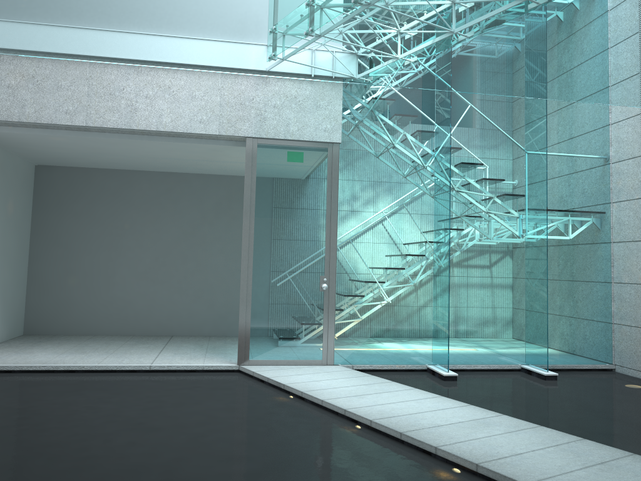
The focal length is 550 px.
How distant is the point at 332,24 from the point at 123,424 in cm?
254

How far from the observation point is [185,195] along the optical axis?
688cm

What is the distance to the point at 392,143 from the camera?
529 centimetres

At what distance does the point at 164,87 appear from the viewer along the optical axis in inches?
195

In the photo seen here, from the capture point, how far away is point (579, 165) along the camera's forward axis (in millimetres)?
5607

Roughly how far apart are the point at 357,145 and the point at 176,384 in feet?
8.64

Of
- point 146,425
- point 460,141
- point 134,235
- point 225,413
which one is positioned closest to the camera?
point 146,425

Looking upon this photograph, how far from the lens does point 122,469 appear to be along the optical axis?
2540mm

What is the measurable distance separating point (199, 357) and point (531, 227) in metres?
3.40

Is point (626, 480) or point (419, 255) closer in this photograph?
point (626, 480)

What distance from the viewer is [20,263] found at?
247 inches

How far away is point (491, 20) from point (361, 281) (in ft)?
10.7

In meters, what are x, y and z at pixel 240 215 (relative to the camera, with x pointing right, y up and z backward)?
(-1.01, 0.08, -6.97)

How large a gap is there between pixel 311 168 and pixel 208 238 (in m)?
2.29

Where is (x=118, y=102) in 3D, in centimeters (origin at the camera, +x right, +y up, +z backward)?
(-177, 104, -488)

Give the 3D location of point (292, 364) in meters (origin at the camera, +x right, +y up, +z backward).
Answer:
(-0.25, -1.28, -4.98)

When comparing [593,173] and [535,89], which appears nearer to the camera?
[535,89]

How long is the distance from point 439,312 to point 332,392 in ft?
5.07

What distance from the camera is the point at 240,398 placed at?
3.96 metres

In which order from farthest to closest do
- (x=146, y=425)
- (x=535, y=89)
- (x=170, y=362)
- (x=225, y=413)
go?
(x=170, y=362) > (x=225, y=413) > (x=146, y=425) > (x=535, y=89)

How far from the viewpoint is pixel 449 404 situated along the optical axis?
12.1 ft

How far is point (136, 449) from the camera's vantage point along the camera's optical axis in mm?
2806

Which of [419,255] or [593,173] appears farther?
[593,173]
